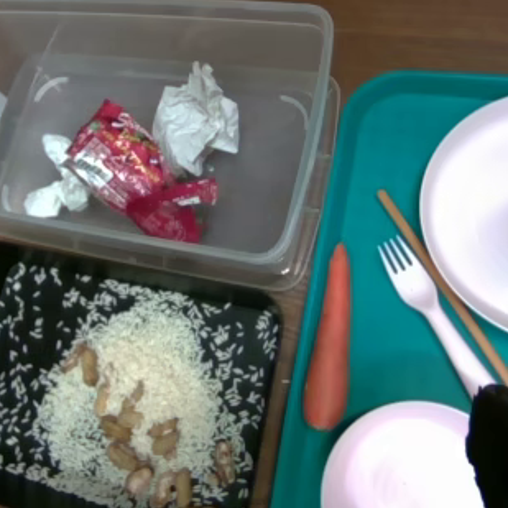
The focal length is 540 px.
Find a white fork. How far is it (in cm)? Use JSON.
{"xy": [410, 280], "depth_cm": 38.4}
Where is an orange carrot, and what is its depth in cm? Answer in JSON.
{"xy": [331, 357], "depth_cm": 36.8}
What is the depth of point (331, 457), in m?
0.351
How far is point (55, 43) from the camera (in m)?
0.483
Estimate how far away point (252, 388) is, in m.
0.395
